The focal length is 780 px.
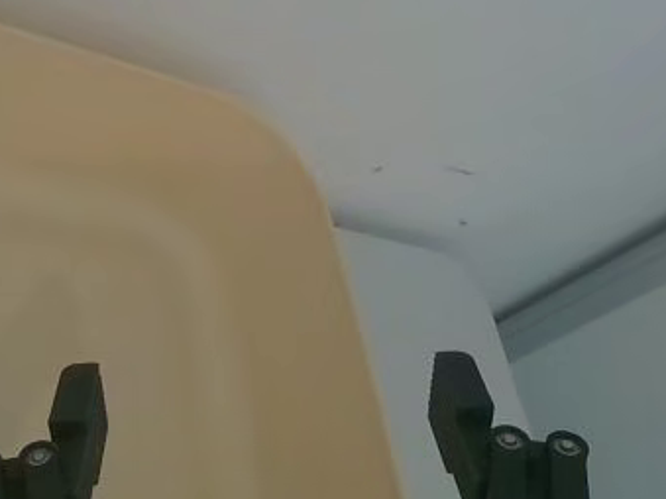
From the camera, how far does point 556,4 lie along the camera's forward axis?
344mm

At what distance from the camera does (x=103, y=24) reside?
11.56 inches

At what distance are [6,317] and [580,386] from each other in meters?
0.408

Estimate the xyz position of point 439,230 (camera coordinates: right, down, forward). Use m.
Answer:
(0.066, -0.012, 0.503)

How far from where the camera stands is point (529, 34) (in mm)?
357

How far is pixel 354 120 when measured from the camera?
0.384m

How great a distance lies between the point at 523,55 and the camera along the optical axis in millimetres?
370

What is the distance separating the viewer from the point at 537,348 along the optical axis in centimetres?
57.8

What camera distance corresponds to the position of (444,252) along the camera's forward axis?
52.8 centimetres

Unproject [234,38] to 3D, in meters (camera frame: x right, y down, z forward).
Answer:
(-0.041, -0.088, 0.317)

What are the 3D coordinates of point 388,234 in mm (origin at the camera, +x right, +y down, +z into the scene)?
(33, -9, 492)

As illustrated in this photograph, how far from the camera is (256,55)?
32.9cm

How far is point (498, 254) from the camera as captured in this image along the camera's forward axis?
1.803ft
